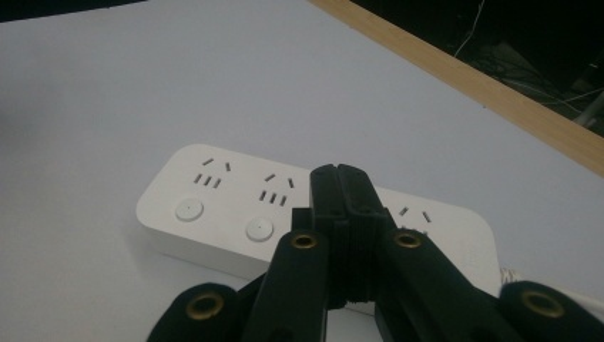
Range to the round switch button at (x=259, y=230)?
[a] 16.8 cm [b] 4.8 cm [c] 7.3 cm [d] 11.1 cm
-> a
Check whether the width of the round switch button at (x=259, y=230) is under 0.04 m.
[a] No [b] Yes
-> b
